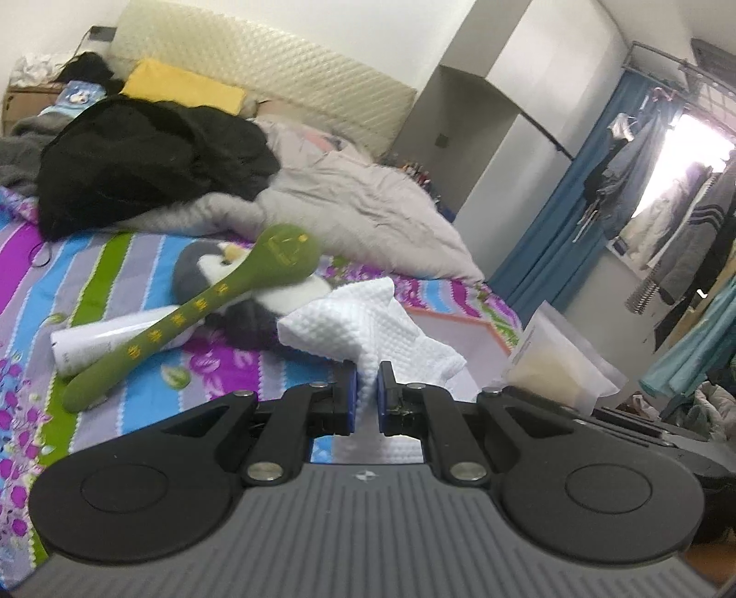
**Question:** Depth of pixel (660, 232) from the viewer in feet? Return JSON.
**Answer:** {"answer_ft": 4.0}

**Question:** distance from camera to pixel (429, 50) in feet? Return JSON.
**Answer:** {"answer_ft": 5.8}

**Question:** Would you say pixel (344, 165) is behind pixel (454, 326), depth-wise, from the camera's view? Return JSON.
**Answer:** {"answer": true}

